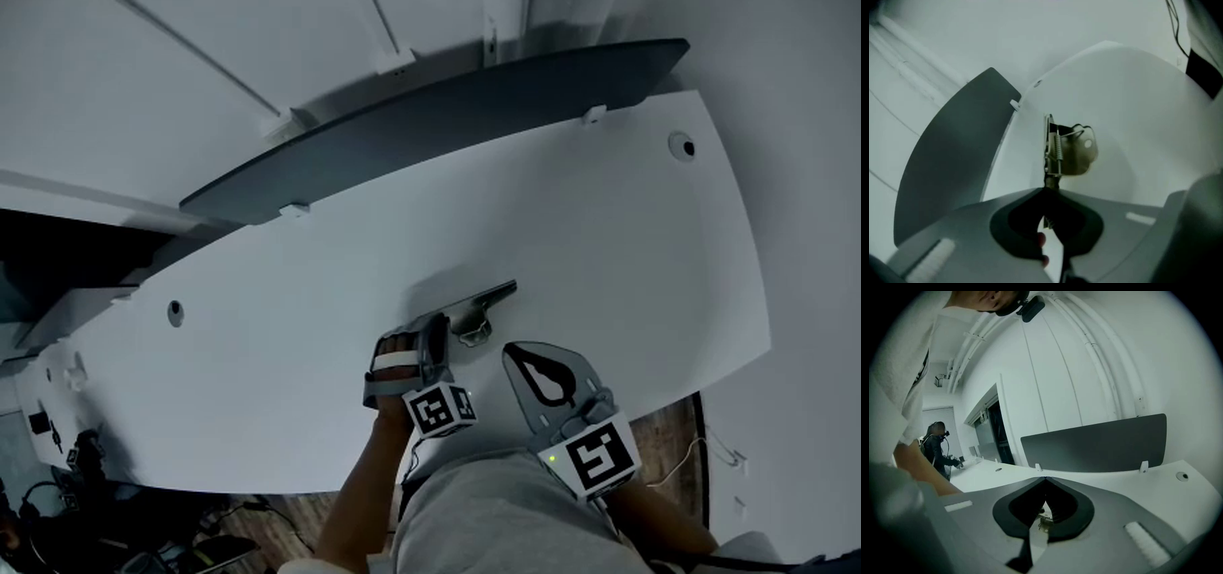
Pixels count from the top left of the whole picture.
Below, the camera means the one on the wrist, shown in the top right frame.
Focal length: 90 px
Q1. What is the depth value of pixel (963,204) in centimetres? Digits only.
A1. 18.7

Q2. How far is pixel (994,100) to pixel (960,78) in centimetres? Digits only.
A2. 40.6

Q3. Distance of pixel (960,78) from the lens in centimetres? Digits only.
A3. 40.5

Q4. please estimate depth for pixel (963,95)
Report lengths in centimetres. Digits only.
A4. 25.3

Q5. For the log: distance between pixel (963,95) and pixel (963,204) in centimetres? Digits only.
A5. 37.7

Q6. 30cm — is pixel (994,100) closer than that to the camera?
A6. no

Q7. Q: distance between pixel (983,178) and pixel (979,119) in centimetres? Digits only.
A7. 21.3

